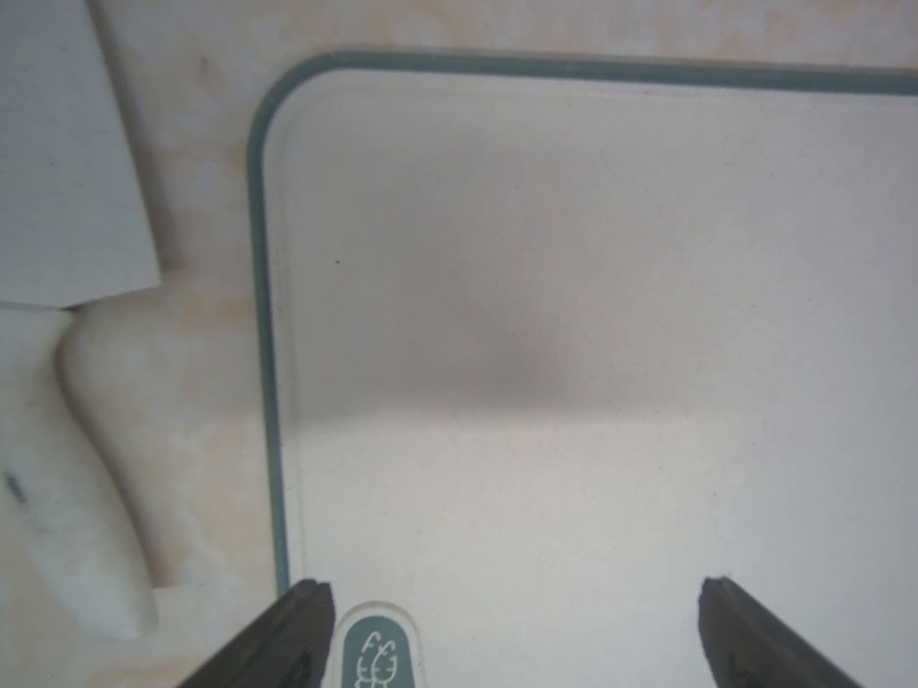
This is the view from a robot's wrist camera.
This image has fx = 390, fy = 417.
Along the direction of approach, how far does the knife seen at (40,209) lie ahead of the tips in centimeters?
7.5cm in the pointing direction.
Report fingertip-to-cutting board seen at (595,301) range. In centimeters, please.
approx 9.6cm
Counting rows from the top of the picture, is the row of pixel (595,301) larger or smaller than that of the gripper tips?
The row number is smaller for pixel (595,301).
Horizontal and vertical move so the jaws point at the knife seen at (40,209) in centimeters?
Slide 15.2cm to the left and 6.9cm up.
